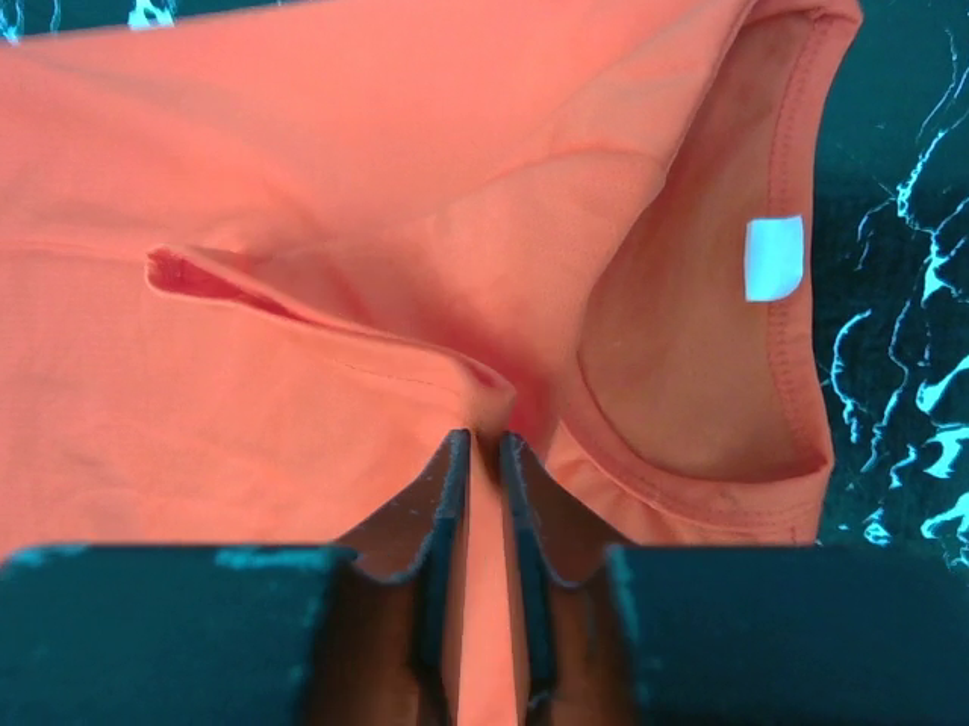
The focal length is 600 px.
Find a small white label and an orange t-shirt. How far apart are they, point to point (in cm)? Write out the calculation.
Small white label: pixel (775, 241), depth ≈ 18.2 cm
Orange t-shirt: pixel (314, 238), depth ≈ 24.1 cm
Offset in the image plane ≈ 16.0 cm
Depth offset = 24.1 - 18.2 = 5.9 cm
Total distance = √(offset in the image plane² + depth offset²) = √(16.0² + 5.9²) = 17.1 cm
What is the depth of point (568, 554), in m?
0.07
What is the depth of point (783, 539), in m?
0.18
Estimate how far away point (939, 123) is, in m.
0.18
